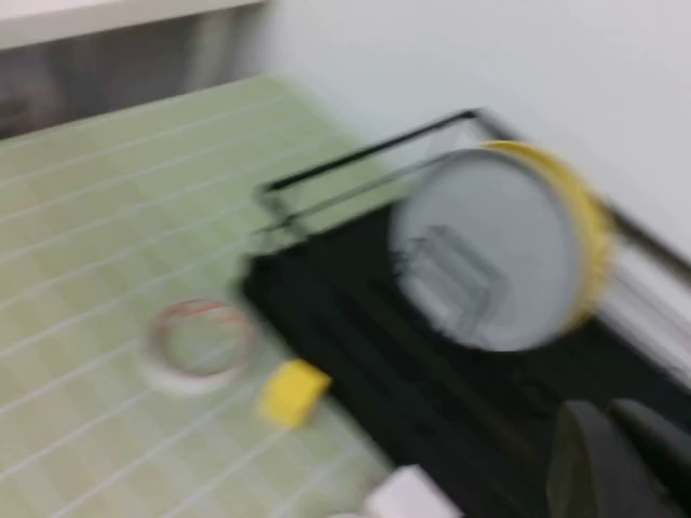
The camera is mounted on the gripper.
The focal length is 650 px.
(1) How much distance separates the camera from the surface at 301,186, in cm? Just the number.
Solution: 73.9
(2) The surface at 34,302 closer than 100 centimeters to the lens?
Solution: Yep
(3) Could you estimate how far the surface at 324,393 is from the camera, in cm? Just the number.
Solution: 56.6
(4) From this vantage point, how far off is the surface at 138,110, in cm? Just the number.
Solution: 76.0
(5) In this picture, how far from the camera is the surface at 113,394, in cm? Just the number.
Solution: 52.3
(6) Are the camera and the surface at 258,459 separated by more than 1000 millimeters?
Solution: Nope
